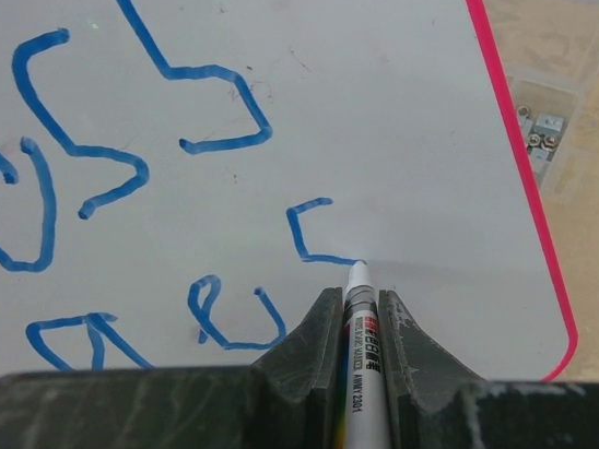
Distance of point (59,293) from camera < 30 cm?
Yep.

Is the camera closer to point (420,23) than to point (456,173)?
Yep.

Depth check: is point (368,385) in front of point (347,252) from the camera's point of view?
Yep.

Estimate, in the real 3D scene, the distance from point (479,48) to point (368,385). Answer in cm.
Approximately 12 cm.

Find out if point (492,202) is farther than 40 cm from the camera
Nope.

